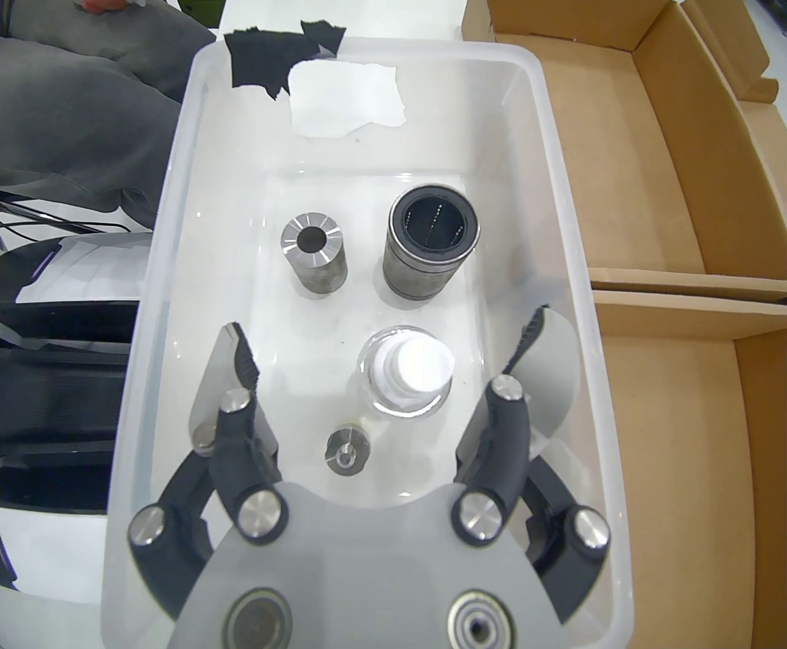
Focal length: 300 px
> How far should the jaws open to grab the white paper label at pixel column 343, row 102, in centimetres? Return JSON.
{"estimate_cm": 4.5}
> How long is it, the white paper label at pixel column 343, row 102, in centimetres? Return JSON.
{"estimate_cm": 7.2}
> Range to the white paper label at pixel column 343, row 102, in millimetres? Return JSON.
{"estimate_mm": 190}
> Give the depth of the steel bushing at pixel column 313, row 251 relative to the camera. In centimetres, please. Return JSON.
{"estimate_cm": 18.6}
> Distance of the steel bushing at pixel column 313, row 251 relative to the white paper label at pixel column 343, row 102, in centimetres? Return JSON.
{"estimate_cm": 10.2}
